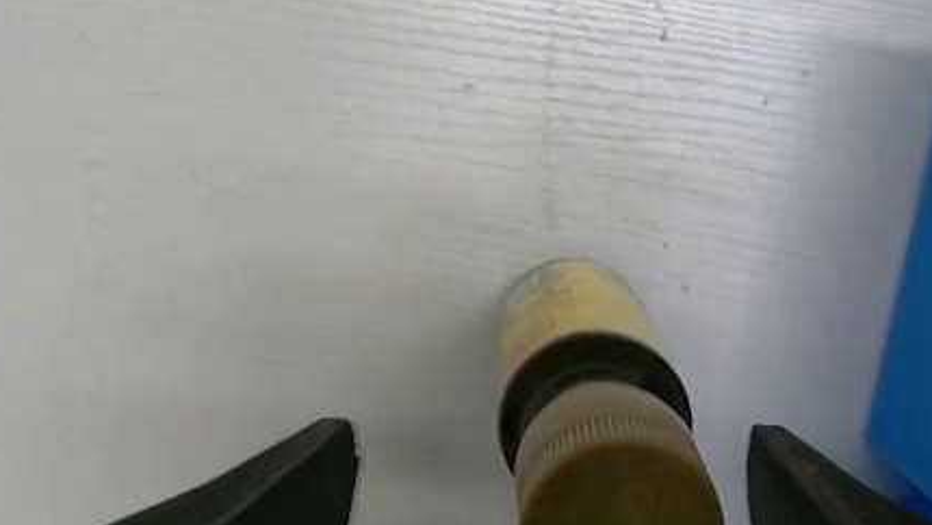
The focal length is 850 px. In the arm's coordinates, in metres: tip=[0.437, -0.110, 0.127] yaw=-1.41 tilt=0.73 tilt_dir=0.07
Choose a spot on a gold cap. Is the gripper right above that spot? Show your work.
Gold cap: pixel (616, 489)
Where the gripper would land: (546, 442)
Error right in the picture ≈ 0.008 m
Error up in the picture ≈ 0.004 m
Picture right, in the arm's axes = (cos(yaw), sin(yaw)) = (cos(-1.41), sin(-1.41)) = (0.160, -0.987)
Picture up, in the arm's axes = (-sin(yaw), cos(yaw)) = (0.987, 0.160)
Move = error right * picture right + error up * picture up = 0.008 * (0.160, -0.987) + 0.004 * (0.987, 0.160) = (0.005, -0.007) m
New position = tip + move = (0.437, -0.110) + (0.005, -0.007) = (0.442, -0.117) m
Distance to move = sqrt(0.005^2 + (-0.007)^2) = 0.009 m
Lined up (within 0.02 m)? 0.009 < 0.02, so yes
